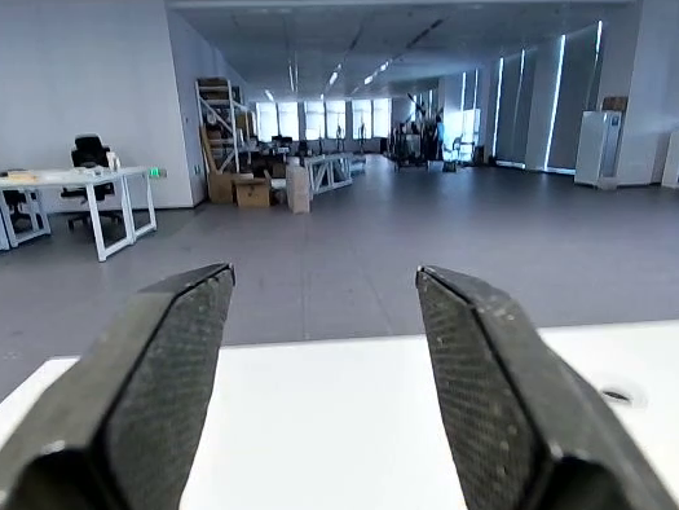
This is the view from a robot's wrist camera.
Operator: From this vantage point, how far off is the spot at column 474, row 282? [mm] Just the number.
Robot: 82
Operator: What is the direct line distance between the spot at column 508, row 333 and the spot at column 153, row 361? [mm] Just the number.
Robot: 58
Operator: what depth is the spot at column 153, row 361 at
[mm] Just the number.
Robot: 61
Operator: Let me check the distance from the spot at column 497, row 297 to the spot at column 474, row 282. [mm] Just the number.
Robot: 8
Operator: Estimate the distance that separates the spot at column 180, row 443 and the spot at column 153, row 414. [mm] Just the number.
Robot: 14
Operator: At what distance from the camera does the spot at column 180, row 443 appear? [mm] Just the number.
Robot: 70
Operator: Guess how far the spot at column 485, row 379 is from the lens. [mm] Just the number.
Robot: 64
